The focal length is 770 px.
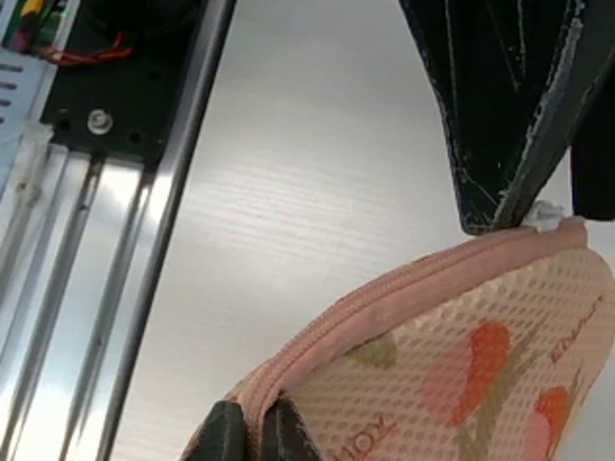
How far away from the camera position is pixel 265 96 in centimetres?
44.2

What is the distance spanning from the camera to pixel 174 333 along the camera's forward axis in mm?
385

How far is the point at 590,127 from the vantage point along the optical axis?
18.0 cm

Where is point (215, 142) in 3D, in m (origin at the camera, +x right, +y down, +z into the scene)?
(-0.052, -0.048, 0.430)

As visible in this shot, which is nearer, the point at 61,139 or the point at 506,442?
the point at 506,442

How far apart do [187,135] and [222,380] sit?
0.14m

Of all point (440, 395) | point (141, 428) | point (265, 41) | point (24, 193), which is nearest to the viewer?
point (440, 395)

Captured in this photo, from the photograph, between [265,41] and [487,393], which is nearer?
[487,393]

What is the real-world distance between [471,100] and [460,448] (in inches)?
3.07

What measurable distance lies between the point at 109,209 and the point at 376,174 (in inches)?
5.73

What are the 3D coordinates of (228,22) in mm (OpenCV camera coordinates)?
(-47, -122, 468)

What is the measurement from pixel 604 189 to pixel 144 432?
0.854 feet

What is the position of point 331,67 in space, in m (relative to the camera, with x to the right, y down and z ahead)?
(0.013, -0.092, 0.450)

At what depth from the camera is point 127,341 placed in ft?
1.26

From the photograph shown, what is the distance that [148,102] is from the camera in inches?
16.86

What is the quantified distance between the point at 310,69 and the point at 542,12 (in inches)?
12.56

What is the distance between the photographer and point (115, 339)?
15.09 inches

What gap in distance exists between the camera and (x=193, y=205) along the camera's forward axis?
1.359 ft

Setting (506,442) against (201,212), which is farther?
(201,212)

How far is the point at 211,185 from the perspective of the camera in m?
0.42

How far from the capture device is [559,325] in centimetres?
18.2

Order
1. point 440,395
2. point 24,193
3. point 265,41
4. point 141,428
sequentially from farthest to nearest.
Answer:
1. point 265,41
2. point 24,193
3. point 141,428
4. point 440,395

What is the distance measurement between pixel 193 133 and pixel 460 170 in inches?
11.39
